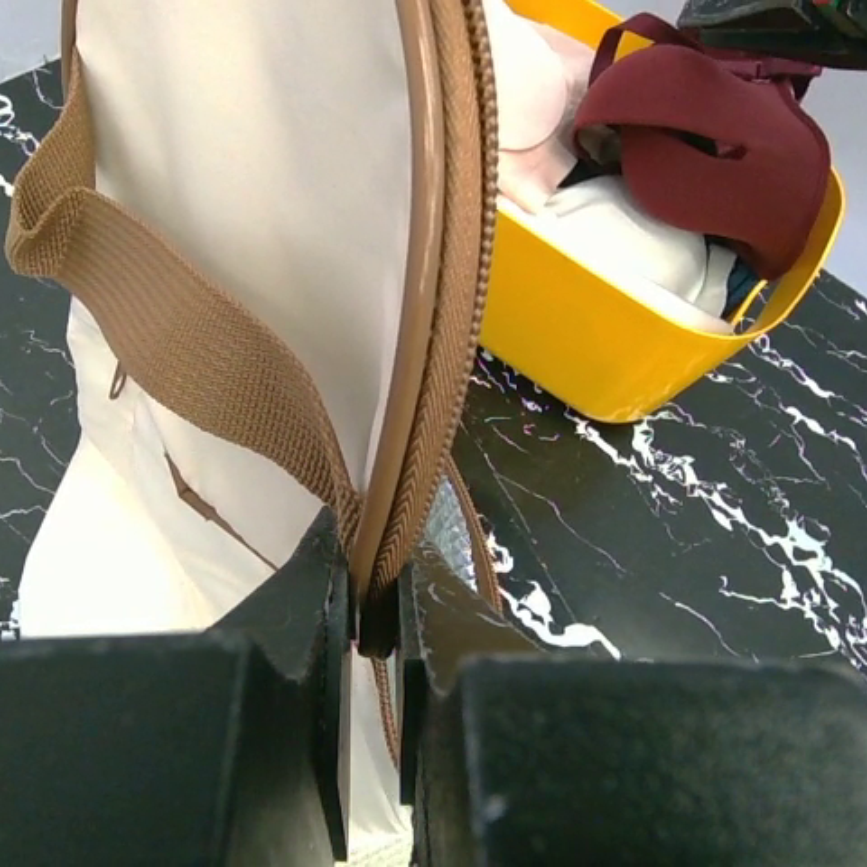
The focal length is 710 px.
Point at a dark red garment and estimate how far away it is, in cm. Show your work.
Position in the image: (725, 158)
Edge pixels: (582, 103), (826, 184)
Apparent size = √((826 - 582)² + (184 - 103)²) = 257 px
Real size ≈ 13.5 cm
Depth = focal length · real size / apparent size = 710 · 13.5 / 257 = 37.3 cm
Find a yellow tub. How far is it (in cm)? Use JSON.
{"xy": [600, 351], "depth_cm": 38.3}
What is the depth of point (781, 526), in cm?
43.7
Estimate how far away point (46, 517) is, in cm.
34.3
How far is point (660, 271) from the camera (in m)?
0.384
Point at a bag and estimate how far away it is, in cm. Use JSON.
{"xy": [255, 197], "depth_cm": 12.7}
